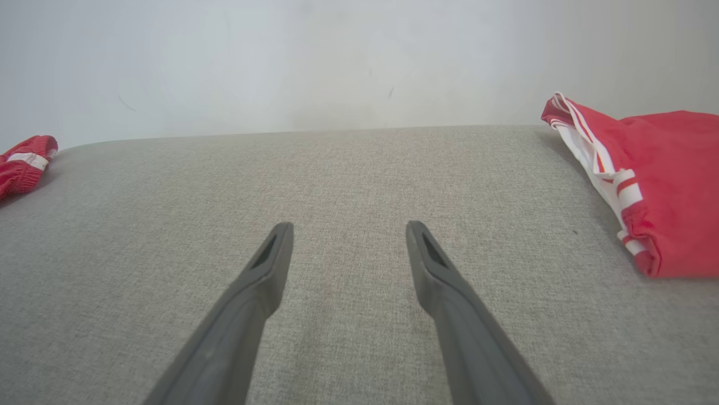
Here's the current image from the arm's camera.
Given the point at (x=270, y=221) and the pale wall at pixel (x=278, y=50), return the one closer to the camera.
point at (x=270, y=221)
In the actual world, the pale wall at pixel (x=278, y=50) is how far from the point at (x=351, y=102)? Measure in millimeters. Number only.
144
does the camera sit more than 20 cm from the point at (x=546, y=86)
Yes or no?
Yes
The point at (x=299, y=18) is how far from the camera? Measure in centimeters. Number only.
42.5
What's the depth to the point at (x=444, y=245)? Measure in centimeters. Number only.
16.2
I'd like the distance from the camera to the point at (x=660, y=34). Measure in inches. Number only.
13.7
